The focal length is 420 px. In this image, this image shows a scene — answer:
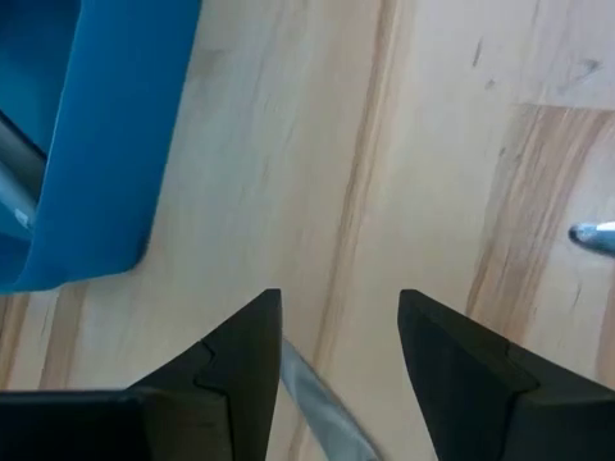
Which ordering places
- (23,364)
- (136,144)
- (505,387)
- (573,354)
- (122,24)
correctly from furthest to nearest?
1. (23,364)
2. (136,144)
3. (122,24)
4. (573,354)
5. (505,387)

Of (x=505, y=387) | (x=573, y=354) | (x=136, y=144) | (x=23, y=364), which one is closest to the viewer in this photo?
(x=505, y=387)

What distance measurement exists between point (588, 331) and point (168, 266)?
7.27 inches

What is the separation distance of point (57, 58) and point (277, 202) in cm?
18.8

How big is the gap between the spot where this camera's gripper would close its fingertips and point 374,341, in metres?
0.069

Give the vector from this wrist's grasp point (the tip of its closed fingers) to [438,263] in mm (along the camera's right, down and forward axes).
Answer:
(43, -7, 55)

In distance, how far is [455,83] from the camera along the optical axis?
6.62 inches

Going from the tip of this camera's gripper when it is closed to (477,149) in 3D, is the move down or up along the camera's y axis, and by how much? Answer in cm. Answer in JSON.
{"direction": "up", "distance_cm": 5.2}

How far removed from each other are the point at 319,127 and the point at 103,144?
9.5 cm

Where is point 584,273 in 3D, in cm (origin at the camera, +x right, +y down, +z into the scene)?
(9.8, 1.5, 14.6)

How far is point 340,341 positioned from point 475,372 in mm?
112

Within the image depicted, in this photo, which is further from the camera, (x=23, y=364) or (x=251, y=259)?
(x=23, y=364)

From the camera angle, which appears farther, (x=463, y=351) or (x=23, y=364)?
(x=23, y=364)

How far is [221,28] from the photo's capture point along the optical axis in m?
0.215

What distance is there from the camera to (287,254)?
0.621 ft

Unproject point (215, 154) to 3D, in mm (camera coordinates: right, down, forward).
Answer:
(-46, -38, 209)

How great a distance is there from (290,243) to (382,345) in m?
0.059

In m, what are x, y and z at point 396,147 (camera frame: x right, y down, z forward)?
(0.037, -0.035, 0.175)

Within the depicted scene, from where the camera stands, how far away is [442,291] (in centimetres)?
16.3

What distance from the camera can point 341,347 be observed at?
176 mm

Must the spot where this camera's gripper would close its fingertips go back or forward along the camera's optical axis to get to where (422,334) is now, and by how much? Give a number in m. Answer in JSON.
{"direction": "back", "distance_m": 0.020}

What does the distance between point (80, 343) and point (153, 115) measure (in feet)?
0.446

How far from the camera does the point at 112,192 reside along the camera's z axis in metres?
0.189

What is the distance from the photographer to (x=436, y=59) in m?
0.172

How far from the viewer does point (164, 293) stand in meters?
0.214

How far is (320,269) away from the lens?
0.600ft

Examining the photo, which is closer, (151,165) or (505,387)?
(505,387)
